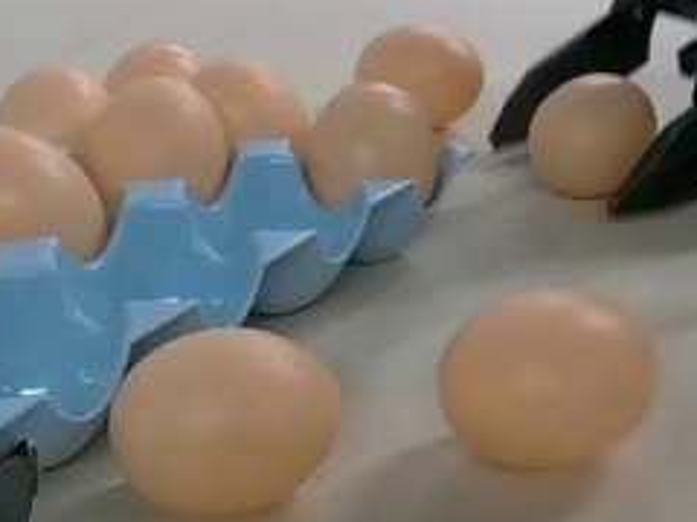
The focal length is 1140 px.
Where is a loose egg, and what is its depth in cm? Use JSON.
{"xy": [588, 140], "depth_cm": 36.5}
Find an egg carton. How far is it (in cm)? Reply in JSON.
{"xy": [36, 308], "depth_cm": 26.5}
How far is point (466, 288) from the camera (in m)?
0.330
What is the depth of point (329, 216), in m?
0.324
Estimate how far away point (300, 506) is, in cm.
24.8
